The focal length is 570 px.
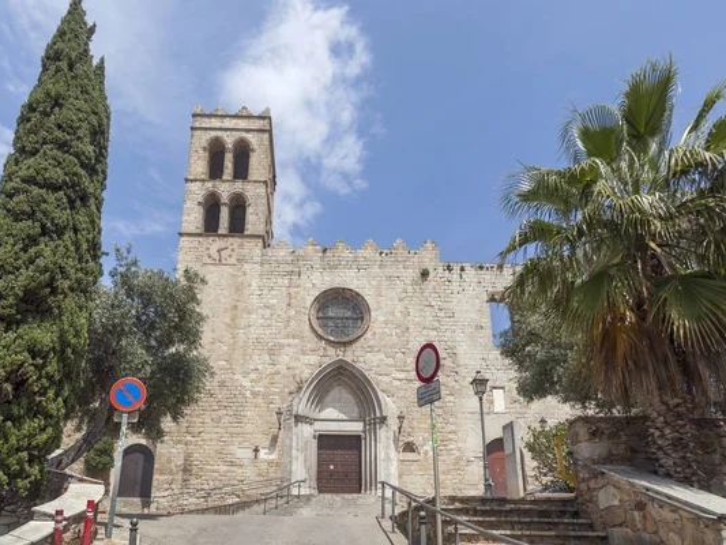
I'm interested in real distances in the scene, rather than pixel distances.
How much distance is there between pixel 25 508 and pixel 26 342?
2463 millimetres

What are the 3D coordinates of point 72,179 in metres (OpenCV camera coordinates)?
(-4.90, -1.57, 9.69)

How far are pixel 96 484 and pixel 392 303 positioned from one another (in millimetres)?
12270

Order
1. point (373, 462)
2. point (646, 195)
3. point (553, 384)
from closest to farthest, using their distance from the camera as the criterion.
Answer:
point (646, 195) < point (553, 384) < point (373, 462)

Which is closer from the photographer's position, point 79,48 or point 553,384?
point 79,48

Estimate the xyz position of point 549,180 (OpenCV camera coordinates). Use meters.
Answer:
(2.32, -1.14, 7.14)

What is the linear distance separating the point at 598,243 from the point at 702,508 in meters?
3.07

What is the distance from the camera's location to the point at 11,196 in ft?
30.3

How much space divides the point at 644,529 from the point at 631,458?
1.17 metres

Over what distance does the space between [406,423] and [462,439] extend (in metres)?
1.80

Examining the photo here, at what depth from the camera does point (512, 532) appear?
6.38m

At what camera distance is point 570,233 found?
22.7 ft

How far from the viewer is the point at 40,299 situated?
8.68m

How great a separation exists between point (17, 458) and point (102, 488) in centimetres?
119

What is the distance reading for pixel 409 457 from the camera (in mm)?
17544

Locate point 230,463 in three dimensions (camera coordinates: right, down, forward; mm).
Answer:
(-3946, 5719, 17129)

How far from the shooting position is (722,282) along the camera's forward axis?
19.4 ft

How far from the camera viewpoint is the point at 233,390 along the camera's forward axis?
17973mm

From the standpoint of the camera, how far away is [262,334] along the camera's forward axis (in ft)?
61.5

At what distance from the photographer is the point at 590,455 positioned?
6950mm

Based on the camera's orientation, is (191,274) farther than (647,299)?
Yes

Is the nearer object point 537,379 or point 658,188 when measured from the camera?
point 658,188

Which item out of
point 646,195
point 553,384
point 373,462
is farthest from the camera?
point 373,462
